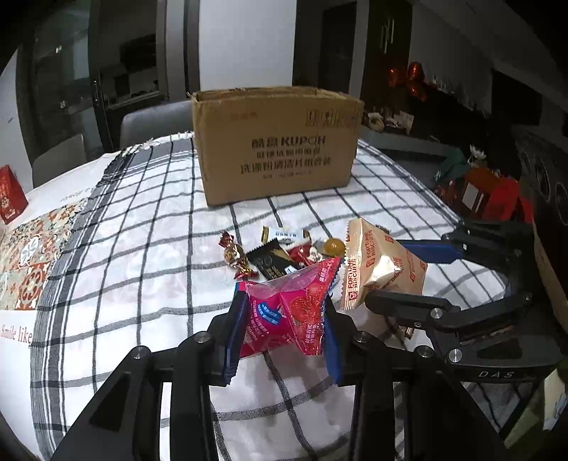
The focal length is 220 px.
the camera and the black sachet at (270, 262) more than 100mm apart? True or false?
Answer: true
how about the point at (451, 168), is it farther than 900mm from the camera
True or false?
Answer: false
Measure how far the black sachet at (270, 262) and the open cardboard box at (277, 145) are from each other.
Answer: It's about 151mm.
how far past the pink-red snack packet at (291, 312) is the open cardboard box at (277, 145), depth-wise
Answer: 164mm farther.
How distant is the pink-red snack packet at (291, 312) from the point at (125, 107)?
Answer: It comes to 3655mm.
